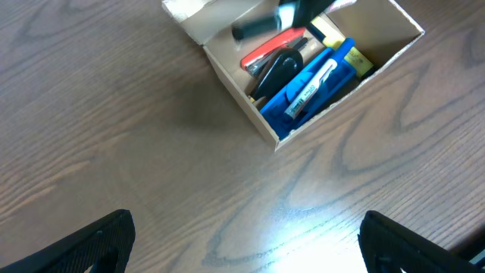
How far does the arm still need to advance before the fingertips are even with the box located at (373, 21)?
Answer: 26 centimeters ahead.
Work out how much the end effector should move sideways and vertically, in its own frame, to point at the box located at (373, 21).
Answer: Move 16 centimeters to the right and 7 centimeters up.
